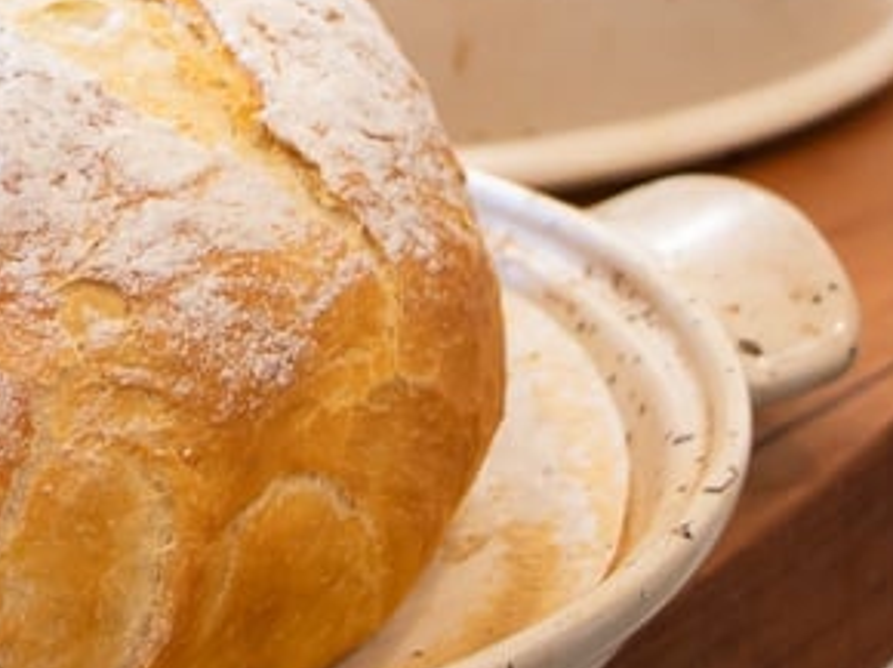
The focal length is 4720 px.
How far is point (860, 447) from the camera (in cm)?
88.7
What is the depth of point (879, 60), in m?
1.05
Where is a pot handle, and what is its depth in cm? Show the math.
Pixel: (749, 275)
Endpoints: (648, 183), (848, 364)
Size in pixels = √((848 - 648)² + (364 - 183)²) = 270 px
Actual size ≈ 5.2 cm
Distance from the camera = focal length × actual size / size in pixels = 4720 × 5.2 / 270 = 90.9 cm
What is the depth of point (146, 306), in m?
0.77
